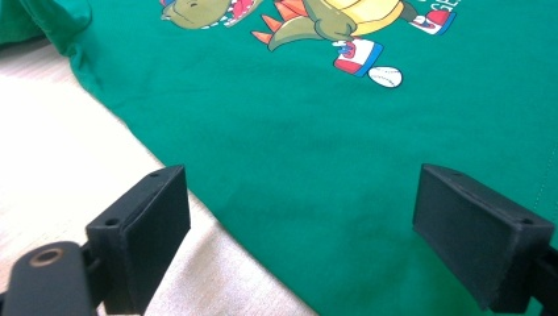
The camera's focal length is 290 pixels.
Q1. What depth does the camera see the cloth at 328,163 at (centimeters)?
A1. Estimated at 11.2 cm.

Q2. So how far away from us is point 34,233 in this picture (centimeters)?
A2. I'd say 11.5 cm.

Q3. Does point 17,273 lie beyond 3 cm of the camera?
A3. yes

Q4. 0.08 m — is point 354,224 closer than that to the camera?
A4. no

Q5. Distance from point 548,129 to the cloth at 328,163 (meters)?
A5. Estimated: 0.088 m.

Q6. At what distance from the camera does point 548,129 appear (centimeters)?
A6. Roughly 11.2 cm.

